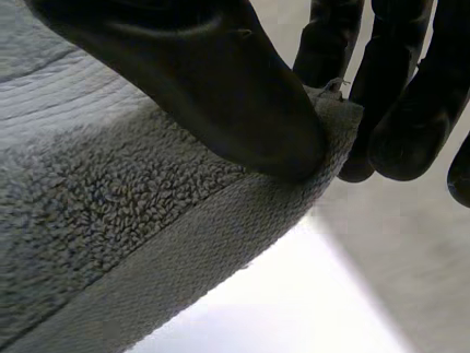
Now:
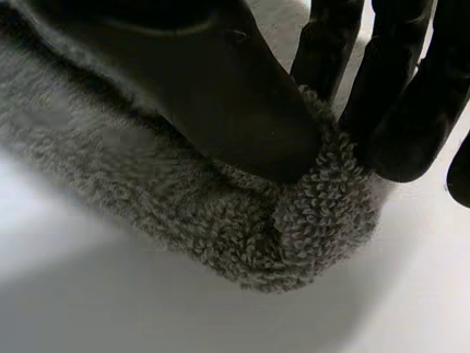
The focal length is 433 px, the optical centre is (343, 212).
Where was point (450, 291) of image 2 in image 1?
out of view
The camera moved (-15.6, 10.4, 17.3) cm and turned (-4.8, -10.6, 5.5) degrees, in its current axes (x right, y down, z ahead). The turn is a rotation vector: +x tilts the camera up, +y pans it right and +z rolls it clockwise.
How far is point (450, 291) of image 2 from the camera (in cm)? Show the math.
Match in image 1: out of view, so can't triangulate
Estimated depth ~ 31.5 cm
